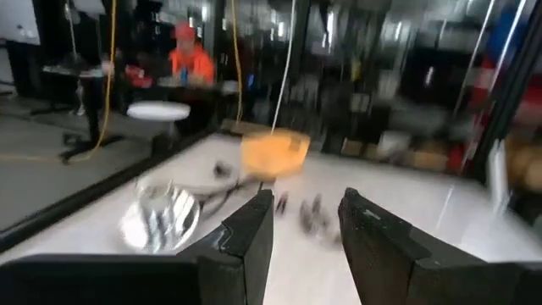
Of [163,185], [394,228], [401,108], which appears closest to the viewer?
[394,228]

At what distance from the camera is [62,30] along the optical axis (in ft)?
10.55

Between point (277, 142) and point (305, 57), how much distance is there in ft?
2.44

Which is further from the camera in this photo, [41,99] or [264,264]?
[41,99]

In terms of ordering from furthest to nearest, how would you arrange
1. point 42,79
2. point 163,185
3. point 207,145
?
point 42,79, point 207,145, point 163,185

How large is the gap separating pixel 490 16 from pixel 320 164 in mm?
2298

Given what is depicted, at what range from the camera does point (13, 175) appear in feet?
7.31

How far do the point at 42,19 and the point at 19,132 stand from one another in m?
1.34

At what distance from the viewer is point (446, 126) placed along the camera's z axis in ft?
3.41

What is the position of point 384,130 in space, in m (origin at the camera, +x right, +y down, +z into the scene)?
(0.457, -0.101, 1.117)

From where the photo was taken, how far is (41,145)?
2.81 m

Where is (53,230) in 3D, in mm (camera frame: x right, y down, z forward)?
(-291, 98, 359)

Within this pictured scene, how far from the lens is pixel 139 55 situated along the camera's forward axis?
2.62 meters

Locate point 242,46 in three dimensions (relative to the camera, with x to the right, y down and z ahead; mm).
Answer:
(-319, -1149, 2871)

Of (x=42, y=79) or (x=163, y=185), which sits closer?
(x=163, y=185)

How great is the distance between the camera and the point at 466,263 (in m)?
0.05

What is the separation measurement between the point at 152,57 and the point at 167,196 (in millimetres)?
2684

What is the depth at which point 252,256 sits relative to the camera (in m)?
0.07

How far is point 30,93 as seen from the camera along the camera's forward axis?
11.835ft

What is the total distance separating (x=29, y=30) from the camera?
10.369 ft

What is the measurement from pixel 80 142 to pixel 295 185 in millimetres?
3221

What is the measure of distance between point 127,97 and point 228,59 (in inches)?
42.91
